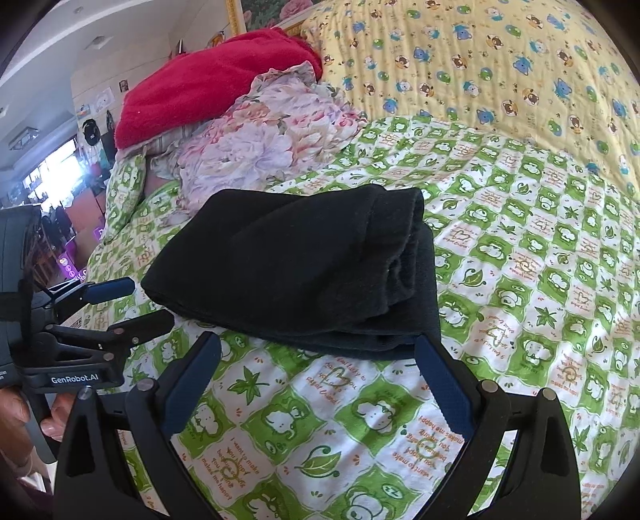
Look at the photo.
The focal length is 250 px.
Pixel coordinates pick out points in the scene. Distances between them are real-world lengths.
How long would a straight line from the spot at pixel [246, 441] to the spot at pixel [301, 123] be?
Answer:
49.9 cm.
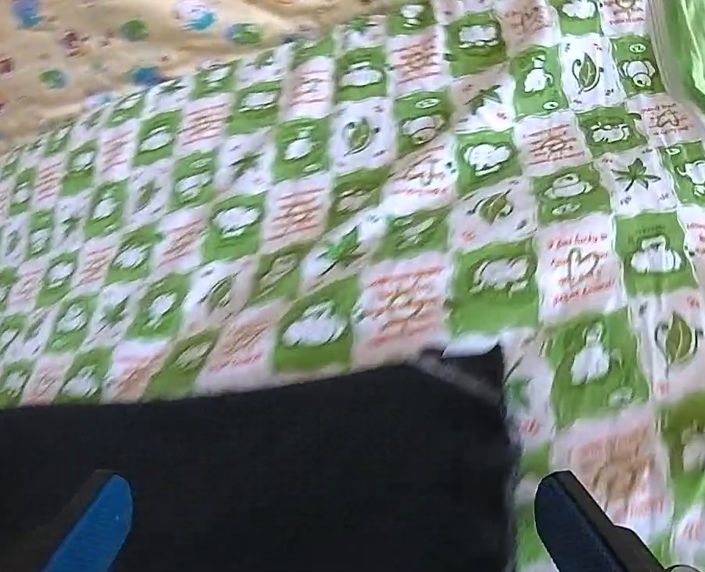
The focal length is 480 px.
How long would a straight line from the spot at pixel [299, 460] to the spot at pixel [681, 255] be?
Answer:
19.7 cm.
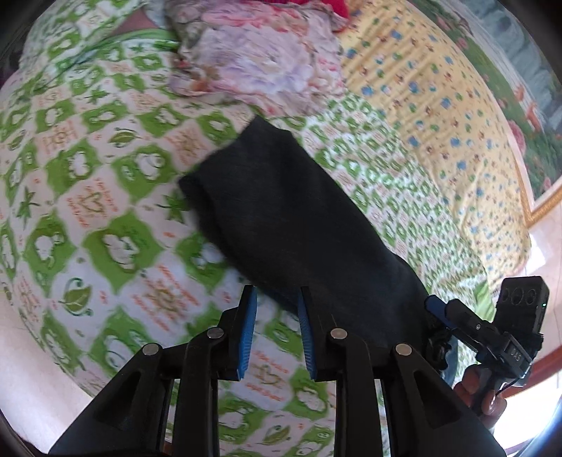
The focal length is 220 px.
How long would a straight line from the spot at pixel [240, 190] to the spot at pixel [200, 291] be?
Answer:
7.0 cm.
